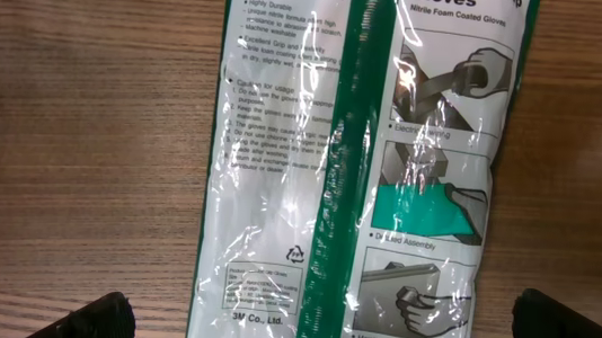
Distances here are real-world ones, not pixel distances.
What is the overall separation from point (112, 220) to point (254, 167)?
78 millimetres

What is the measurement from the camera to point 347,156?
0.16m

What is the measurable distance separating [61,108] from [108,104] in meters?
0.02

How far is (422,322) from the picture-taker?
157 millimetres

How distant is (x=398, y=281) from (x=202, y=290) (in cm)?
8.7

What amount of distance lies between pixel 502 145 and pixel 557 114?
0.03m

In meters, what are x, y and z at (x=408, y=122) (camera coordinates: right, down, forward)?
(0.046, -0.020, 0.154)

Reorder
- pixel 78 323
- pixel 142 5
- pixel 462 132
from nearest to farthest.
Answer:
1. pixel 78 323
2. pixel 462 132
3. pixel 142 5

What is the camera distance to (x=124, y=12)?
17.6cm

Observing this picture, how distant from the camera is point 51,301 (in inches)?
7.26

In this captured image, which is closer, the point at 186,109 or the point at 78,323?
the point at 78,323

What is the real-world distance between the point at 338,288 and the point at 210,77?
11.4cm

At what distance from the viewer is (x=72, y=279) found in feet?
0.60

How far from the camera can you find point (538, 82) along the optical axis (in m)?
0.17

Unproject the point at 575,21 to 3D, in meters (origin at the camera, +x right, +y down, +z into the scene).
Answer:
(0.128, -0.069, 0.163)

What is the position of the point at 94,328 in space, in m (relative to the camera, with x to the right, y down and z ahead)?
(-0.044, 0.034, 0.079)

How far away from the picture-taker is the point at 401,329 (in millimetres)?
158

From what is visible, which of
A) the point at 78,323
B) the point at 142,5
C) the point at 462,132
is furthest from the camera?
the point at 142,5

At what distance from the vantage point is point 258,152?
16.0 centimetres

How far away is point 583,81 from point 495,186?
64 millimetres

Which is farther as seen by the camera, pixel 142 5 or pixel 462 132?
pixel 142 5

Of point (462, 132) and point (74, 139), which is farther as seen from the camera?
point (74, 139)

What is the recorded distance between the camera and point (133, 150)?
0.18 meters
